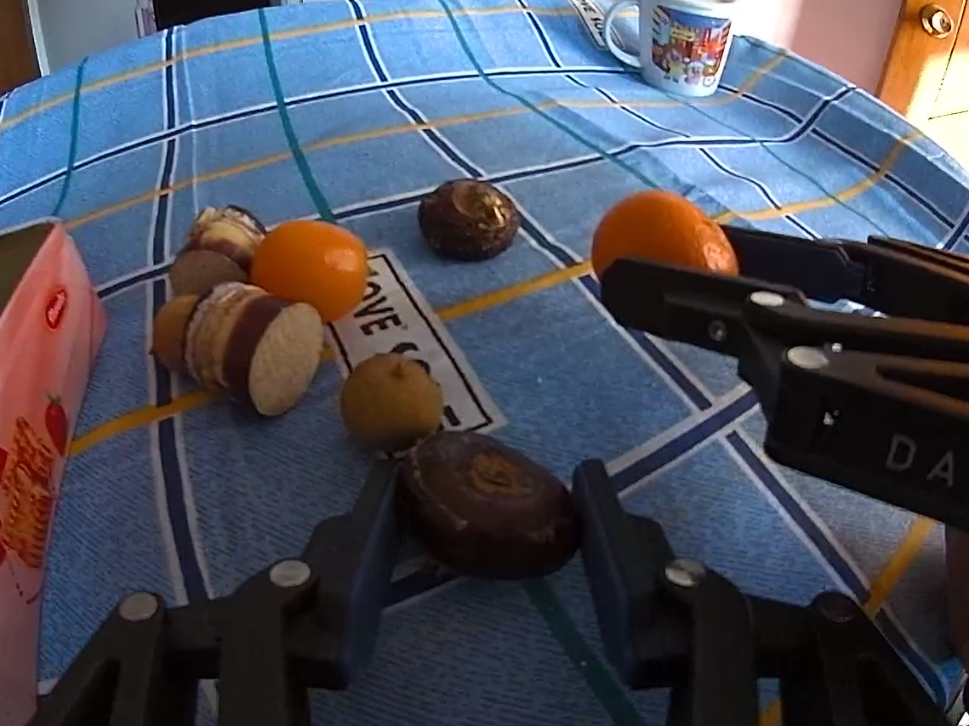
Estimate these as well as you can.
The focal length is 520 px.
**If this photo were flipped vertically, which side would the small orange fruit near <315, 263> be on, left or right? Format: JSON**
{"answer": "left"}

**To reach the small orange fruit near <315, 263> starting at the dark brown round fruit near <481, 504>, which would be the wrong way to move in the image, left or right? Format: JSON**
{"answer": "right"}

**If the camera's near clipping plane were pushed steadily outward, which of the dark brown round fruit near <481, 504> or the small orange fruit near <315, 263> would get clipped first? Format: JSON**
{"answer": "the dark brown round fruit"}

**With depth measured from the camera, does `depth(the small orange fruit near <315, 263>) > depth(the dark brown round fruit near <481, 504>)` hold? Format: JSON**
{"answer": "yes"}

